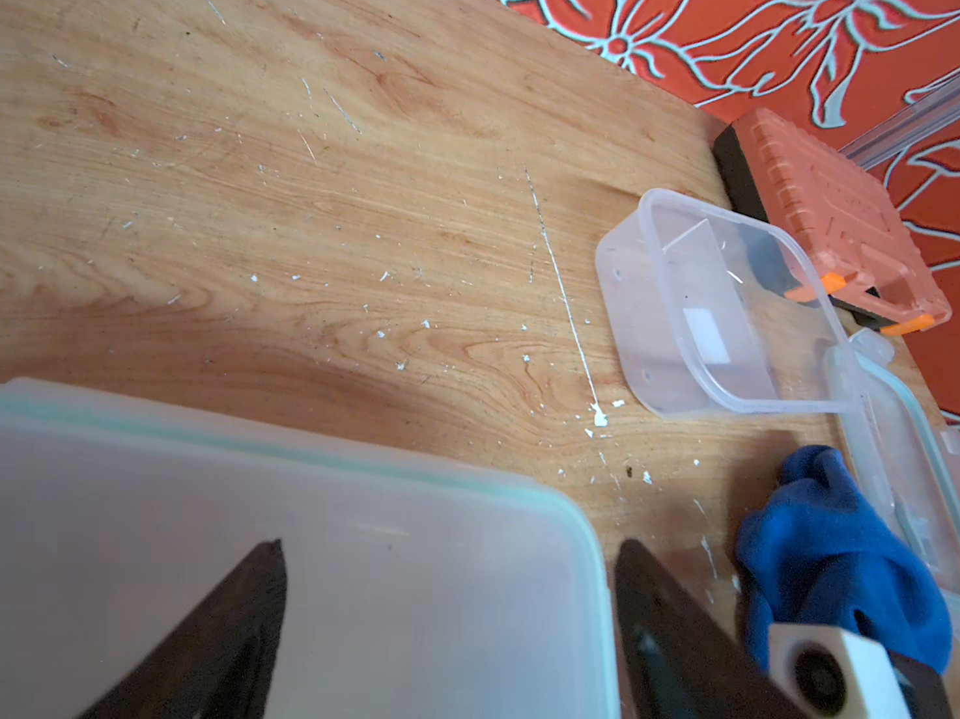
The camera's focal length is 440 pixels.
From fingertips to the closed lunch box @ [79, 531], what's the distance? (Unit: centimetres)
The separation between the fingertips and the closed lunch box @ [79, 531] measures 12.6 centimetres.

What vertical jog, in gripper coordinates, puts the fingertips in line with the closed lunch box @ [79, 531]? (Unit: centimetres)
The TCP, moving up or down in the gripper frame to center on the closed lunch box @ [79, 531], needs to go 3.4 centimetres down.

